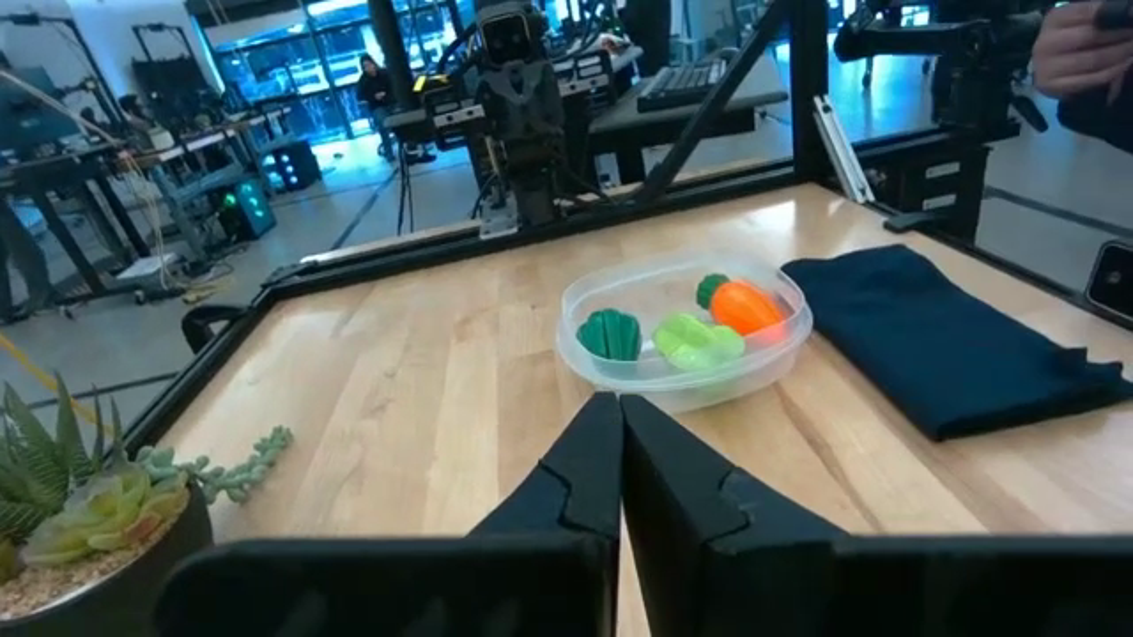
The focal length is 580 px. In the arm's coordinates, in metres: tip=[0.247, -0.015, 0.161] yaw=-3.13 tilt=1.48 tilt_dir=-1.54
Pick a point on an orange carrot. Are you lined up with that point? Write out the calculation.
Orange carrot: pixel (749, 305)
Spot straight below the gripper: below the picture
Offset right in the picture: about 0.096 m
Offset up in the picture: about 0.290 m
Picture right, in the arm's axes = (cos(yaw), sin(yaw)) = (cos(-3.13), sin(-3.13)) = (-1.000, -0.012)
Picture up, in the arm's axes = (-sin(yaw), cos(yaw)) = (0.012, -1.000)
Move = offset right * picture right + offset up * picture up = 0.096 * (-1.000, -0.012) + 0.290 * (0.012, -1.000) = (-0.093, -0.291) m
Target = tip + move = (0.247, -0.015) + (-0.093, -0.291) = (0.154, -0.306) m
Length of the move = sqrt((-0.093)^2 + (-0.291)^2) = 0.305 m
Lined up (within 0.02 m)? 0.305 >= 0.02, so no
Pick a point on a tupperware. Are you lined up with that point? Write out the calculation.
Tupperware: pixel (689, 384)
Spot straight below the gripper: below the picture
Offset right in the picture: about 0.036 m
Offset up in the picture: about 0.212 m
Picture right, in the arm's axes = (cos(yaw), sin(yaw)) = (cos(-3.13), sin(-3.13)) = (-1.000, -0.012)
Picture up, in the arm's axes = (-sin(yaw), cos(yaw)) = (0.012, -1.000)
Move = offset right * picture right + offset up * picture up = 0.036 * (-1.000, -0.012) + 0.212 * (0.012, -1.000) = (-0.033, -0.212) m
Target = tip + move = (0.247, -0.015) + (-0.033, -0.212) = (0.214, -0.227) m
Length of the move = sqrt((-0.033)^2 + (-0.212)^2) = 0.215 m
Lined up (within 0.02 m)? 0.215 >= 0.02, so no
